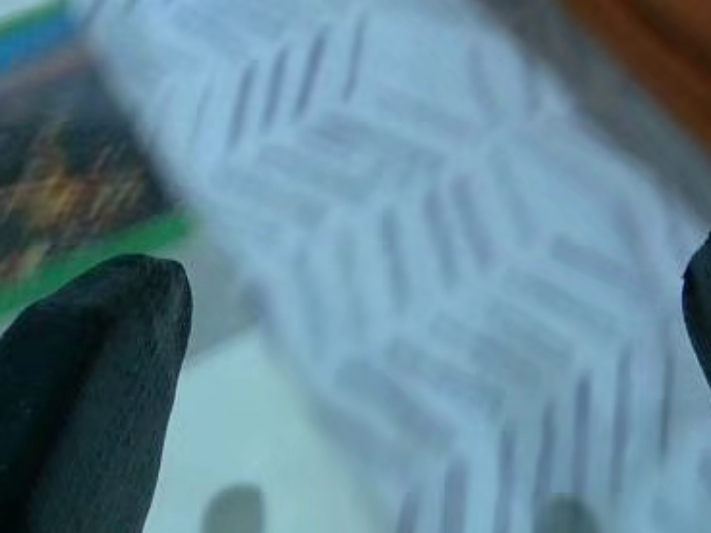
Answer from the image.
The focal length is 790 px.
Operator: How far away does the surface at [306, 53] sit from the point where this was shot, in centimetres? Digits only.
Robot: 25.9
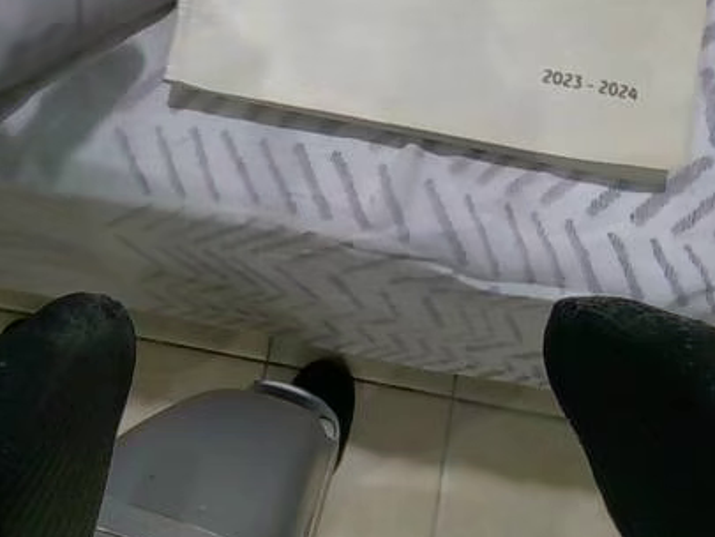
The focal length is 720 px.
Operator: How far away does the surface at [223, 368] sit from the point where this was shot, in centimetres? Digits only.
Robot: 70.0
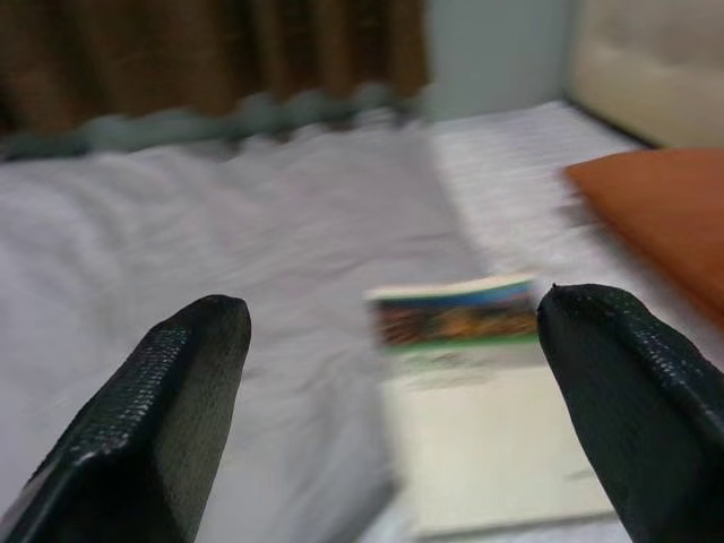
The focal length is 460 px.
Operator: How far away does the book located at [474, 420] sit from the point where this was shot, in centimetres? Digits only.
Robot: 43.1
